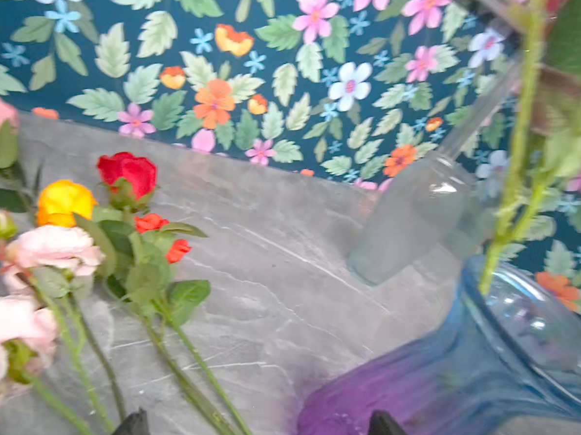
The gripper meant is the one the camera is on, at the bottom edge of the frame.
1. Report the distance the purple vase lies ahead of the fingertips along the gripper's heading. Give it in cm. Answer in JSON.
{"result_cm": 5.7}
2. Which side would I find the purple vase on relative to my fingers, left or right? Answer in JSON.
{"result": "right"}
